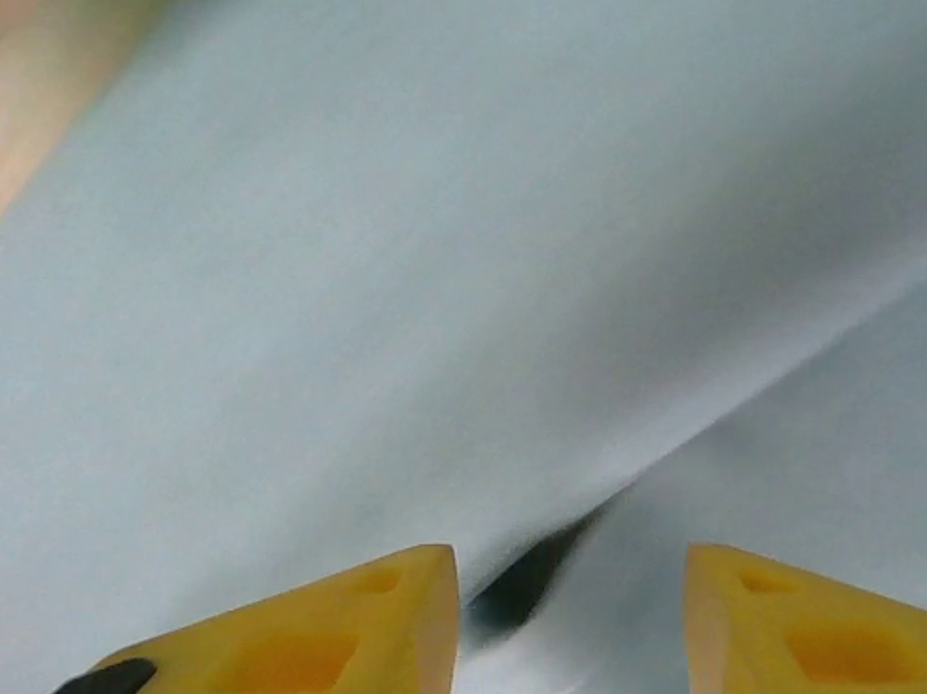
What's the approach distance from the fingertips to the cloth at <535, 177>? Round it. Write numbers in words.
Eleven centimetres
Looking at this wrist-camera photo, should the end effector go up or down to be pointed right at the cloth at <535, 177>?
Up
